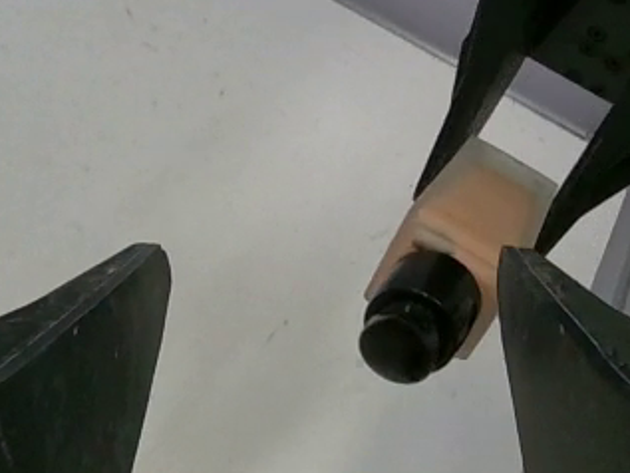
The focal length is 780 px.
Work out how far point column 489, row 193 is from the camera's viewpoint. Roughly is fine. Write numbers in words. two hundred sixteen millimetres
Which is the closer of the two, point column 100, row 219 or point column 273, row 58? point column 100, row 219
From the camera's point of view, how much farther is point column 72, row 58 than point column 324, row 311? Roughly is fine. Write numbers in words. eighty-eight millimetres
Tell me the distance from the viewpoint to point column 177, row 450. Roughly is fine. Write numbers in words. three hundred ninety millimetres
How far is point column 18, row 156 from where the picture was taken? Roughly is fine. Write numbers in words. four hundred eighty-three millimetres
how far is it point column 489, row 193 to point column 72, row 58
Roughly is fine. Write numbers in words. four hundred twenty-two millimetres
Length of the straight line joining point column 18, row 156 and point column 324, row 311? Roughly is fine. Write numbers in words. two hundred nine millimetres
